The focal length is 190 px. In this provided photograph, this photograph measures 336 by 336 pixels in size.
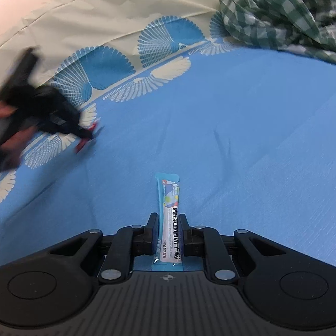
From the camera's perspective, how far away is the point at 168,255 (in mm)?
116

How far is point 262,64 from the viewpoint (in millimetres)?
345

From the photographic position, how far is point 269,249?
7.0 centimetres

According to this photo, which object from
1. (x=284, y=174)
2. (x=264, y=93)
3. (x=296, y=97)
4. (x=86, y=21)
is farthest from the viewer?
(x=86, y=21)

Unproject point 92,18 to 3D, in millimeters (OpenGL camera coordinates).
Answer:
(-227, 453, -419)

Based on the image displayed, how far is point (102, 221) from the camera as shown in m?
0.199

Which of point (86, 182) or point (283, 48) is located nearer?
point (86, 182)

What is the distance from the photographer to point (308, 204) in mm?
125

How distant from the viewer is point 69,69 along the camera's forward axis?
45.3cm

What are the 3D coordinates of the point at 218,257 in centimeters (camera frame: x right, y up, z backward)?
(1.9, -3.4, -6.7)

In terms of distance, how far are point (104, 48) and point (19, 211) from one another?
0.477 meters

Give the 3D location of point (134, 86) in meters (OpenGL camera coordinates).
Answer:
(-0.093, 0.226, -0.498)

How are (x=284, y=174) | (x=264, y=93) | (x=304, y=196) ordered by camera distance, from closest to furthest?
(x=304, y=196) → (x=284, y=174) → (x=264, y=93)

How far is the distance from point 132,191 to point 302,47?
1.678ft

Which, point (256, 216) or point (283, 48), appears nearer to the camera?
point (256, 216)

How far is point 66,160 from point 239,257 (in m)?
0.365

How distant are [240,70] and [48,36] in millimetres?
539

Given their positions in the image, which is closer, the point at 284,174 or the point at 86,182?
the point at 284,174

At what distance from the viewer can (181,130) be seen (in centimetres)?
26.6

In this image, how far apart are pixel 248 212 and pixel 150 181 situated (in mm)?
113

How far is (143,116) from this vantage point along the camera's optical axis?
34.4 centimetres

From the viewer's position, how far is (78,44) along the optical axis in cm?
43.2

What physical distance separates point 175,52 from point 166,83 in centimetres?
19.2
